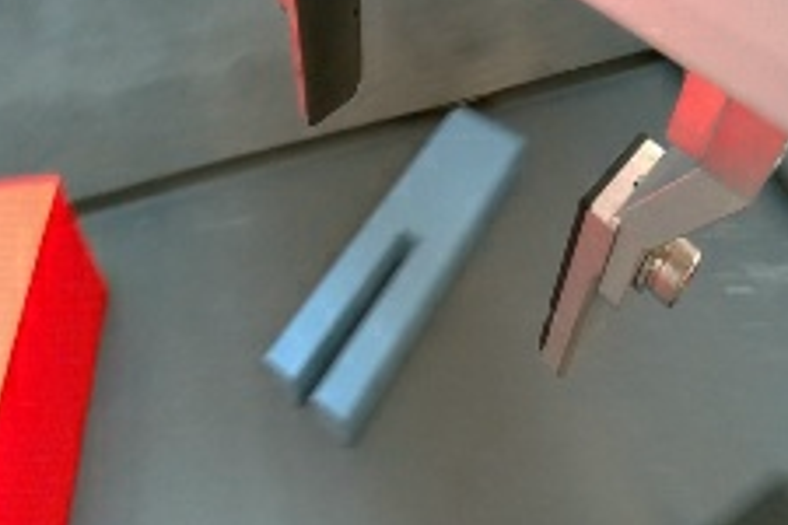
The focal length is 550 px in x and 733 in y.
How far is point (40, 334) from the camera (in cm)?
19.0
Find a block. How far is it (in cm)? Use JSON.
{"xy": [341, 351], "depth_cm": 23.4}
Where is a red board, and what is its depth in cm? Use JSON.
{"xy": [33, 299], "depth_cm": 18.7}
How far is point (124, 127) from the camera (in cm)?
26.9
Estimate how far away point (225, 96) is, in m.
0.279
